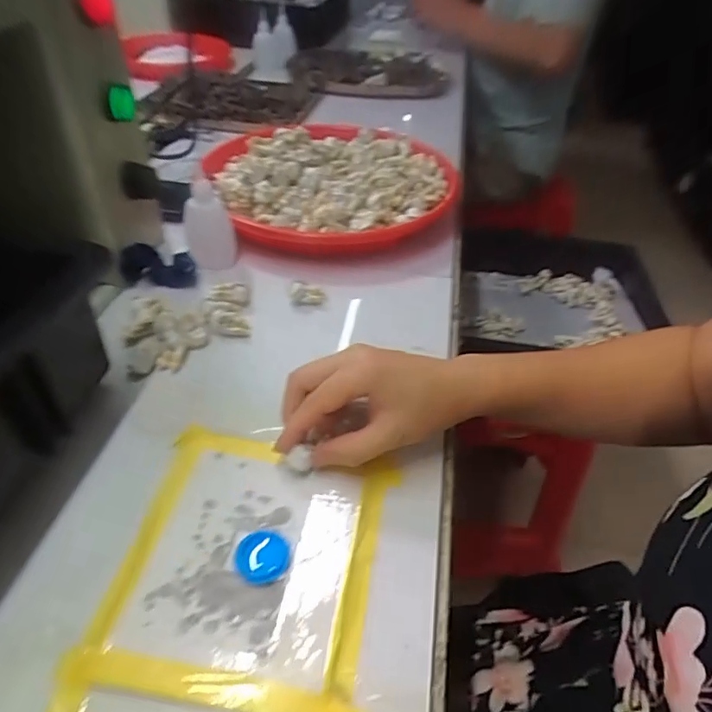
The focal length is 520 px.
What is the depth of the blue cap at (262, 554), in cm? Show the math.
Opposite edges: (232, 557), (291, 557)
Actual span ~ 3.2 cm
Span in pixels = 291 - 232 = 59 px
Distance = focal length * actual span / span in pixels = 520 * 3.2 / 59 = 28.2 cm
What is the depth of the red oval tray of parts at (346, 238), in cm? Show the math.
Opposite edges: (203, 173), (460, 174)
Actual span ~ 28.6 cm
Span in pixels = sqrt((460 - 203)**2 + (174 - 173)**2) = 257 px
Distance = focal length * actual span / span in pixels = 520 * 28.6 / 257 = 57.9 cm
